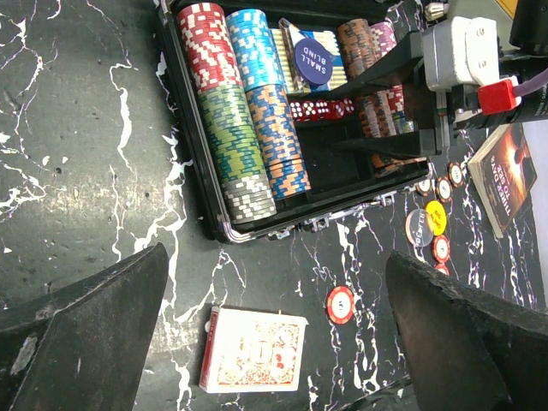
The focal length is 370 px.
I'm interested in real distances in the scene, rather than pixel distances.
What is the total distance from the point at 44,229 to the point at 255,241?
170 millimetres

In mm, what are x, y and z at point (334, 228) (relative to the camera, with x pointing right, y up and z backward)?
(67, -25, -408)

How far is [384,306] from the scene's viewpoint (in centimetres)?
44.0

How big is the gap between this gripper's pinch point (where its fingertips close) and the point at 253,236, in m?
0.154

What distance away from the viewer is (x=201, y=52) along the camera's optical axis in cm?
29.2

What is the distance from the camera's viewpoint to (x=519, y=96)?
225 millimetres

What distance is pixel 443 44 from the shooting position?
0.237 meters

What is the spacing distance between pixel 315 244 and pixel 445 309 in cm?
29.7

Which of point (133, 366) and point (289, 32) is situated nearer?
point (133, 366)

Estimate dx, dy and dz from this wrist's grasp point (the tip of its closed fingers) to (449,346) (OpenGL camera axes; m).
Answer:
(0.044, -0.016, 0.058)

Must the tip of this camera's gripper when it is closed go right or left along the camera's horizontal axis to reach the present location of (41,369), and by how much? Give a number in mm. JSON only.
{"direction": "left", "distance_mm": 45}

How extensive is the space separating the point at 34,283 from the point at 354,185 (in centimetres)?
29.6

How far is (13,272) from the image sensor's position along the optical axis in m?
0.242

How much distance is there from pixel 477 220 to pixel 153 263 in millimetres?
585

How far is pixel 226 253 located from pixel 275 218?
2.21 inches

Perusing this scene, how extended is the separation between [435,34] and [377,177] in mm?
190

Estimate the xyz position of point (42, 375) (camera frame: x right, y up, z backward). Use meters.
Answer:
(-0.045, -0.033, -0.072)

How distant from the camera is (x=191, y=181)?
1.048ft

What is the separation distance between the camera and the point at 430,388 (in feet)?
0.336

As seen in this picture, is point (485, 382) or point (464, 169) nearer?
point (485, 382)

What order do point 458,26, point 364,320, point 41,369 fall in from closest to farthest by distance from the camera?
point 41,369, point 458,26, point 364,320

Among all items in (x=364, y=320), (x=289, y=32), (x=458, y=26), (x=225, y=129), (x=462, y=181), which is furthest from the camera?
(x=462, y=181)

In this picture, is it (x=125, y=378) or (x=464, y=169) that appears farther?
(x=464, y=169)

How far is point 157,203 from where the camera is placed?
0.301m

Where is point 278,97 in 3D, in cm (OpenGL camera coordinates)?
(0.4, 9.4, -32.1)

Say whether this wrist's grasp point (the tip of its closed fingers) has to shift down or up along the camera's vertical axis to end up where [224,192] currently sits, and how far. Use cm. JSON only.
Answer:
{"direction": "up", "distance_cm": 3.0}

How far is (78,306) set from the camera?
3.35 inches
